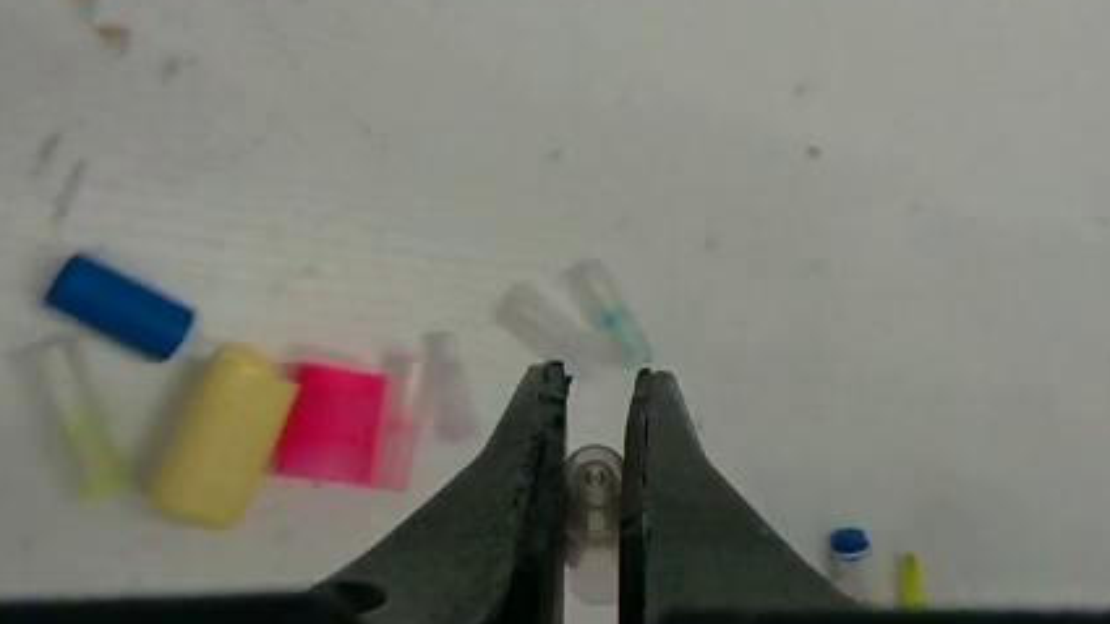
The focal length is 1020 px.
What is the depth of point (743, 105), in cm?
39.8
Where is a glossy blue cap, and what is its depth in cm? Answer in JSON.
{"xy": [92, 293], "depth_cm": 23.6}
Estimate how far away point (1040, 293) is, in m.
0.532
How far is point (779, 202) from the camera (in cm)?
40.8
